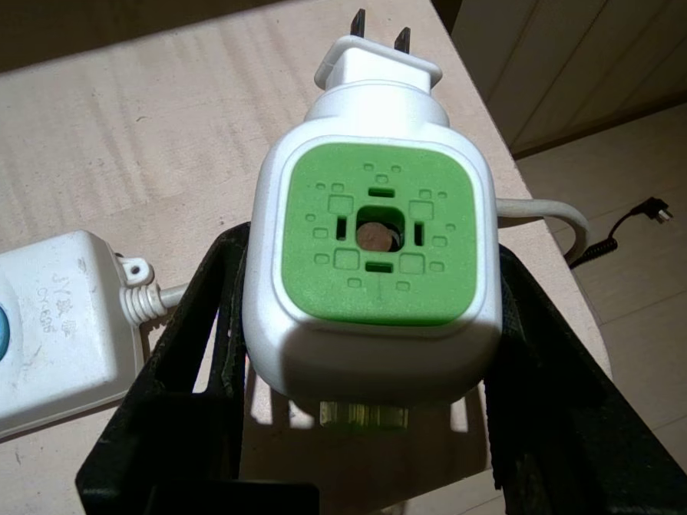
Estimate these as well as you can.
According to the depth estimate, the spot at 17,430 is 156 mm from the camera.
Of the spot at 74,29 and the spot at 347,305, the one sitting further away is the spot at 74,29.
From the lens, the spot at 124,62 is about 223 mm away.
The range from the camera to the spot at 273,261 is 92 mm.
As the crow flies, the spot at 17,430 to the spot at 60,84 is 149 mm.
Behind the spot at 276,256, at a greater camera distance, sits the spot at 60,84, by 126 mm.
